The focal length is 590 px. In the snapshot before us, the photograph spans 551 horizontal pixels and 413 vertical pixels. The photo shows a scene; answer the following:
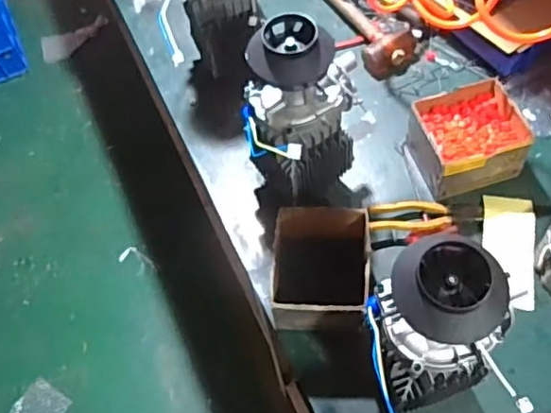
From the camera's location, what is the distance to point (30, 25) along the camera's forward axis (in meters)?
2.31

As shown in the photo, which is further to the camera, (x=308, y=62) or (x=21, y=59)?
(x=21, y=59)

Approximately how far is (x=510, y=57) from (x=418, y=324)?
2.152ft

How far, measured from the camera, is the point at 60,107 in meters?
2.04

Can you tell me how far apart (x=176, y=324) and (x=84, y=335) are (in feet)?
0.83

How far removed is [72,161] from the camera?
1.91m

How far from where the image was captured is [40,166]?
1.92 m

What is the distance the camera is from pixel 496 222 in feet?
3.00

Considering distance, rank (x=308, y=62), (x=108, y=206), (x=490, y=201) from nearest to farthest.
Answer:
(x=308, y=62), (x=490, y=201), (x=108, y=206)

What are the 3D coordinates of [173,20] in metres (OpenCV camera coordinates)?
(-0.199, -0.365, 1.144)

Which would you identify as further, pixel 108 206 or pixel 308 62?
pixel 108 206

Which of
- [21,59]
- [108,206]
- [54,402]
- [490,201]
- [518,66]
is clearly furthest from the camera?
[21,59]

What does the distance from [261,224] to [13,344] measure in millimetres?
1045

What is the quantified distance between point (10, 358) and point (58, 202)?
47.9cm

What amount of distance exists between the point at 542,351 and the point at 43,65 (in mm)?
1967

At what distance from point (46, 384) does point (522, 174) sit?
50.42 inches

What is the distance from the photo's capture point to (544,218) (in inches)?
36.33

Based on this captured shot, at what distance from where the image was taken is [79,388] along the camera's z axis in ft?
5.14

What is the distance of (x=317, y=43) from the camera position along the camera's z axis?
0.70 m

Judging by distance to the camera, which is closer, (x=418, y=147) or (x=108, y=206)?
(x=418, y=147)

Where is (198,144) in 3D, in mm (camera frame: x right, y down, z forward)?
(-138, -112, 1052)

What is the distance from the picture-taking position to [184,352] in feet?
5.19

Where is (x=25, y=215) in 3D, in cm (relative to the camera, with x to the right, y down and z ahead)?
(-77.9, 2.5, 185.2)
